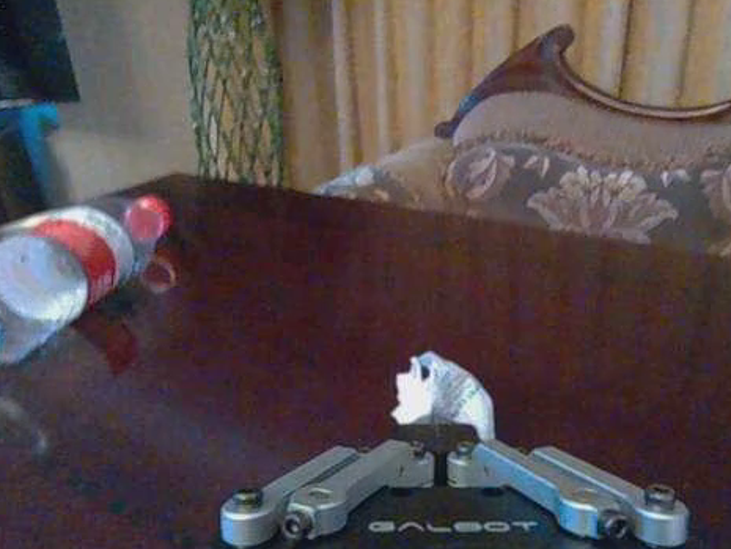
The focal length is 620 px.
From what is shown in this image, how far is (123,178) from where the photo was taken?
8.697 feet

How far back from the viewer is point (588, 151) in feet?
4.652

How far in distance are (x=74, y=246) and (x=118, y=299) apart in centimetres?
6.9

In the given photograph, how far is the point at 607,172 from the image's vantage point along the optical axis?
1364 mm

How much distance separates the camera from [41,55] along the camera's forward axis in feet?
6.870

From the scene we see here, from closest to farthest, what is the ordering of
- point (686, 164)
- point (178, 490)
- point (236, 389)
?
point (178, 490)
point (236, 389)
point (686, 164)

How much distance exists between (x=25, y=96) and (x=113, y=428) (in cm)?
217.1

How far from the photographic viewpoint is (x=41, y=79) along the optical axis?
2.118m

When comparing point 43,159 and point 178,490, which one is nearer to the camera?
point 178,490

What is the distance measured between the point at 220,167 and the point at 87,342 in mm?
1911

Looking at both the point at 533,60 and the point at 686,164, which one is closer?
the point at 686,164

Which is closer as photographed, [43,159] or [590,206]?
[590,206]

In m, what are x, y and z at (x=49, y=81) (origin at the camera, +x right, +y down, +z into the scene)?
(-1.055, -0.647, 2.126)

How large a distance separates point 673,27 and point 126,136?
83.32 inches

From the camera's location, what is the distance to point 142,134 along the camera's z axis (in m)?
2.717

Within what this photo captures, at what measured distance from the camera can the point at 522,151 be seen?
1.434 meters

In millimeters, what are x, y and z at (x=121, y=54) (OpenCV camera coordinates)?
(-986, -893, 2567)

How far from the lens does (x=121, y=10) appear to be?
253.3 centimetres

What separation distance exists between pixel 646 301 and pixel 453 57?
6.738 ft

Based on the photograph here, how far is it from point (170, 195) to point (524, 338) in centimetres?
43.9

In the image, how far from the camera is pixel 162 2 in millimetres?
2668

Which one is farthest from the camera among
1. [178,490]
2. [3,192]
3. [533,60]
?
[3,192]

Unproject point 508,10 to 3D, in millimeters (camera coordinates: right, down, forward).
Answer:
(488, -900, 2085)
